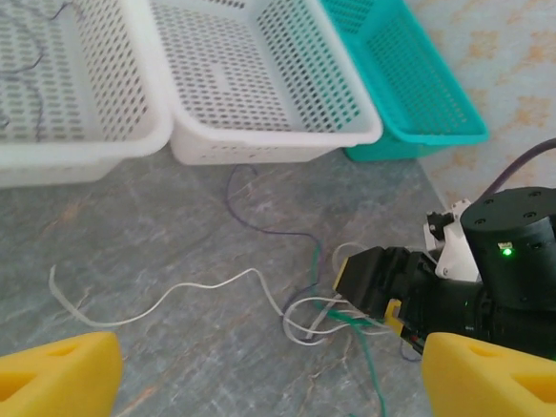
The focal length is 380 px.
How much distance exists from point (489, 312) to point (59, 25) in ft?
1.656

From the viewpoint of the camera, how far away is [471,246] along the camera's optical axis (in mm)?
244

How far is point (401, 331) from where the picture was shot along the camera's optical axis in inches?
12.87

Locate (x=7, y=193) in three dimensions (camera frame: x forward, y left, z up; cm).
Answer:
(30.8, 23.0, 1.3)

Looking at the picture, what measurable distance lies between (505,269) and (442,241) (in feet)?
0.395

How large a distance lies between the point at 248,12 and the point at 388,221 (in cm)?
38.9

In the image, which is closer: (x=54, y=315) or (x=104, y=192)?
(x=54, y=315)

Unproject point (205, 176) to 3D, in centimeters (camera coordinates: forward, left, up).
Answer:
(42.0, 8.2, 3.6)

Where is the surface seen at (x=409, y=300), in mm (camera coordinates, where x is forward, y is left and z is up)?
(307, -107, -75)

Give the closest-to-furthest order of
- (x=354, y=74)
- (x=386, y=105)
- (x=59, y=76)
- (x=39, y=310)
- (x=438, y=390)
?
(x=438, y=390) → (x=39, y=310) → (x=59, y=76) → (x=354, y=74) → (x=386, y=105)

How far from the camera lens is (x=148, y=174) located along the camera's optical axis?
385 mm

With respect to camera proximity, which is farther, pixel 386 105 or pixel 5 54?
pixel 386 105

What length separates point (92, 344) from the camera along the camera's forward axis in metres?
0.081

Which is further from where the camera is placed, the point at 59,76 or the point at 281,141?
the point at 59,76

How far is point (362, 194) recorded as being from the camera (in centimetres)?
54.6

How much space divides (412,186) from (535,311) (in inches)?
15.46

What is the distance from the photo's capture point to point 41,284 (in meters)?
0.290

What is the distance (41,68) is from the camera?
0.372 meters

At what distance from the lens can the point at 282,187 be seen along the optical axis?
472 mm

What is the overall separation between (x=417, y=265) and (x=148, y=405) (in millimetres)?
245

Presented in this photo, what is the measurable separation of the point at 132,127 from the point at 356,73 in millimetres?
290

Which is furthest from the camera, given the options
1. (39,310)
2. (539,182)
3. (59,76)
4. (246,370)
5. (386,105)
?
(386,105)

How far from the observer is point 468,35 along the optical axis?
2.160 ft
